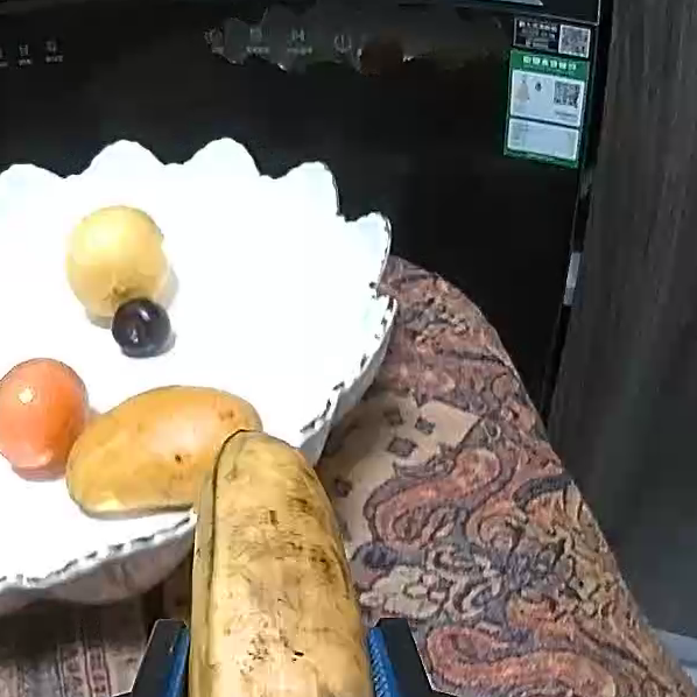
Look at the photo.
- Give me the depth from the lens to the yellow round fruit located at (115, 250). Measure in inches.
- 12.9 in
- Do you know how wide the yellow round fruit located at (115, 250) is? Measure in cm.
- 5.0 cm
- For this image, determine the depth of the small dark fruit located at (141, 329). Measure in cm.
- 32.5 cm
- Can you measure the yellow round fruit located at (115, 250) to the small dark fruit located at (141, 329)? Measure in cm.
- 4.2 cm
